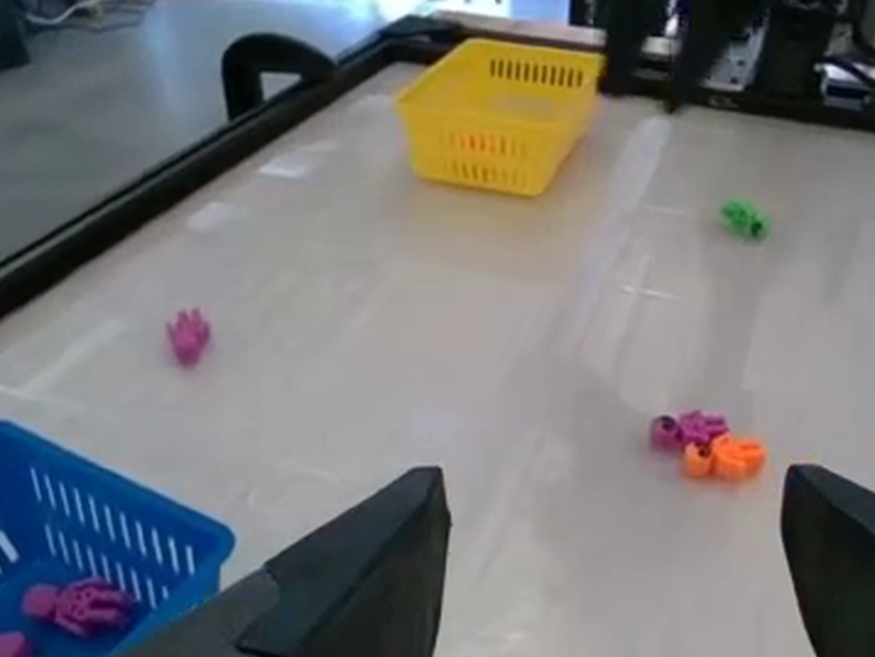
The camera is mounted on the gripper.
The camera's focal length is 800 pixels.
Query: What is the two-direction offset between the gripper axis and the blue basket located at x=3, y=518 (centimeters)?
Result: left: 20.6, down: 9.4
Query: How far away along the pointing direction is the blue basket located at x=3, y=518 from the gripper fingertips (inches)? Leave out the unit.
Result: 6.0
